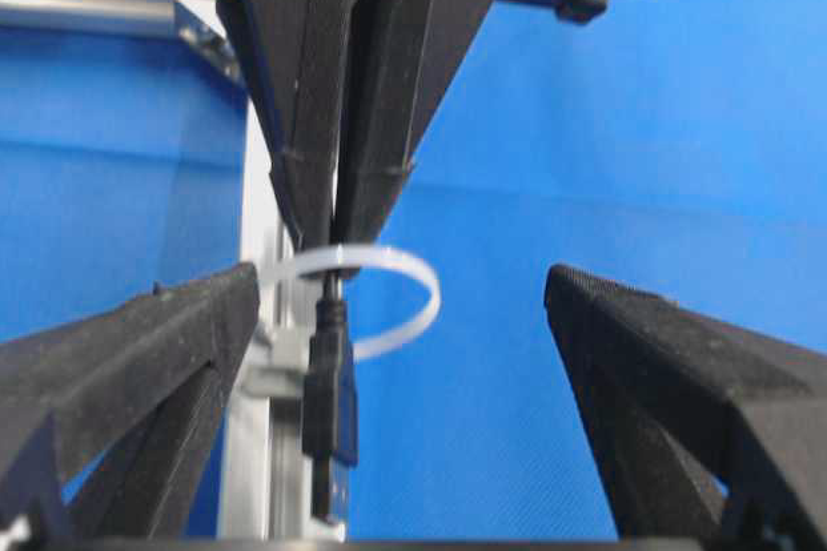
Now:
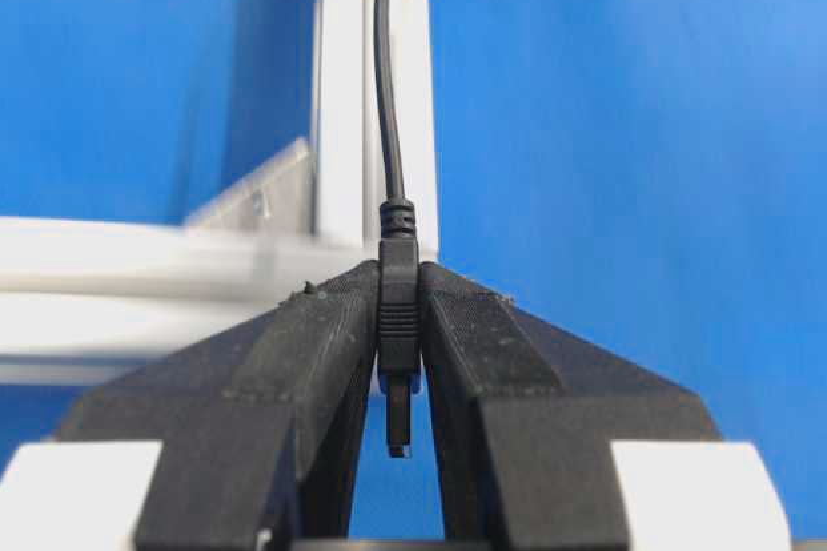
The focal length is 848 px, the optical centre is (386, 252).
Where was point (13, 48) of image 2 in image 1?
out of view
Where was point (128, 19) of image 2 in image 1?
out of view
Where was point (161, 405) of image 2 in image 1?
on the gripper
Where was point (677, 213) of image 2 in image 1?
out of view
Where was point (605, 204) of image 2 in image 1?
out of view
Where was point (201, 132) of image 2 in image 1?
out of view
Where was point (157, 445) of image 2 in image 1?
out of view
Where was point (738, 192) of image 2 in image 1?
out of view
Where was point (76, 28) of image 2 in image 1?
out of view
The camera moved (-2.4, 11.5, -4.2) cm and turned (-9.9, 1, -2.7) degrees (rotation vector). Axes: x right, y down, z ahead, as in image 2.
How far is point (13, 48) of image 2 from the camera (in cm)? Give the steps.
In image 1: out of view, so can't triangulate
Depth by eye ≈ 23.7 cm
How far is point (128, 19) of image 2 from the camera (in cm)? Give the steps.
In image 1: out of view, so can't triangulate
Depth by eye ≈ 24.9 cm
